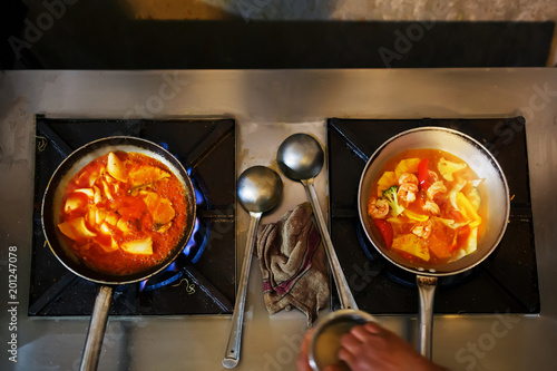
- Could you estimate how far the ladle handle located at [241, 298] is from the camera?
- About 94.7 cm.
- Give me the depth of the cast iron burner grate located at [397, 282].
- About 97.8 cm.
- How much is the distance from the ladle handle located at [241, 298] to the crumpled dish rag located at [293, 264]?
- About 11.2 cm.
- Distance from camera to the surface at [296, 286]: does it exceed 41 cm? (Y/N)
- Y.
